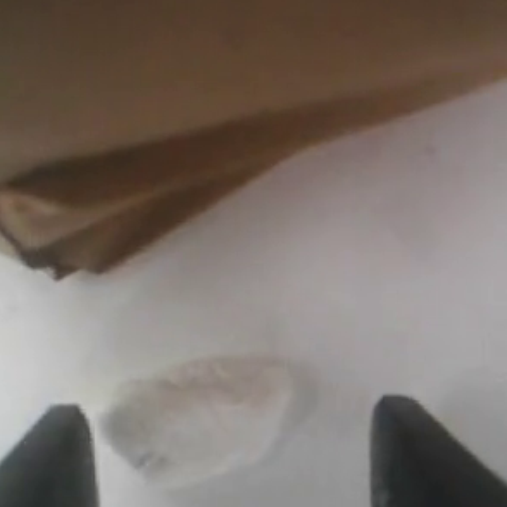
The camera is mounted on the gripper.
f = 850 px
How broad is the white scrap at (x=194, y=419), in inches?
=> 0.7 inches
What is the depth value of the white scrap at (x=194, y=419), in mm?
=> 138 millimetres
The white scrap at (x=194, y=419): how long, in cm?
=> 3.4 centimetres
